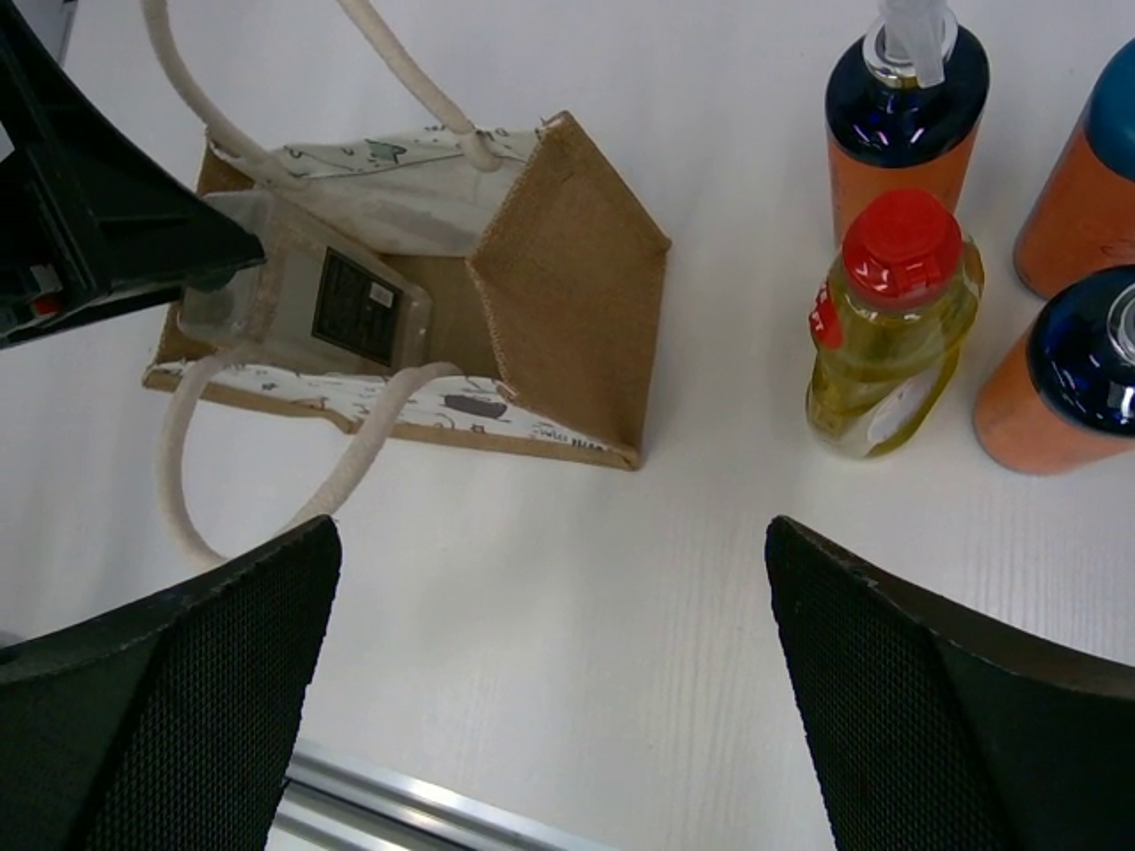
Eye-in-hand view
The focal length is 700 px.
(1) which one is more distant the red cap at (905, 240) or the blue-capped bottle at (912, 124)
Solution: the blue-capped bottle
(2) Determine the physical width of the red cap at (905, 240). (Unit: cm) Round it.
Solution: 3 cm
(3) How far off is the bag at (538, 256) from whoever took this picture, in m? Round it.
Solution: 0.31 m
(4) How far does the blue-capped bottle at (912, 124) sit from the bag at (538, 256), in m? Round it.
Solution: 0.15 m
